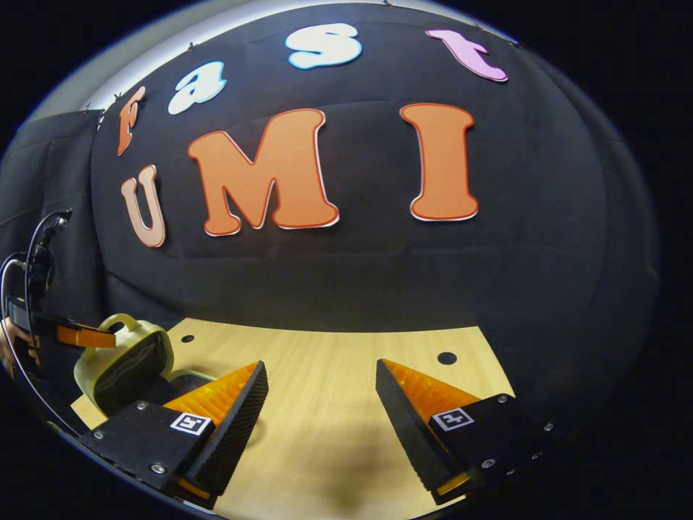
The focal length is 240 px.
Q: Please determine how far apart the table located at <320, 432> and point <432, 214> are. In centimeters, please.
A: around 56.7 centimeters
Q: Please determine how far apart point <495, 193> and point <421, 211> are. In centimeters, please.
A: around 19.9 centimeters
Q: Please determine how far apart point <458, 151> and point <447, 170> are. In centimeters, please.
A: around 6.1 centimeters
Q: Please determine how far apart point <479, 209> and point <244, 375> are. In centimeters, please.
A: around 55.2 centimeters
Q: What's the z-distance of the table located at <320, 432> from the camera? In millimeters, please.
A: around 332 millimeters
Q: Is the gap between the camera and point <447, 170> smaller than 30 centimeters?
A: no
